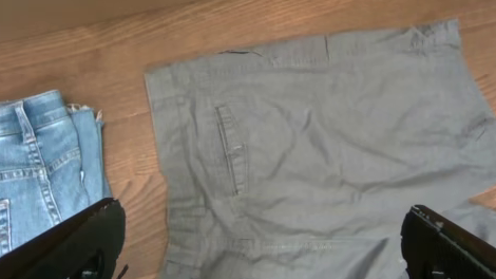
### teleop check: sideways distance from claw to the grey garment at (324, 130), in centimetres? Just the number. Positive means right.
+8.8

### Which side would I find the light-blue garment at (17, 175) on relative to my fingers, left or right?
left

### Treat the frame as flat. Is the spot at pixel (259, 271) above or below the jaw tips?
below

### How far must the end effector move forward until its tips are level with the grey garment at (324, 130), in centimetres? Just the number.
37.5

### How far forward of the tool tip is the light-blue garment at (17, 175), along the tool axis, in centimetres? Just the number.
24.9

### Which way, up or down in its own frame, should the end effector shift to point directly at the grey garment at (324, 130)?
down

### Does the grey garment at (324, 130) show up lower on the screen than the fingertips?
no

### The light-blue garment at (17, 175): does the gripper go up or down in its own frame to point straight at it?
down

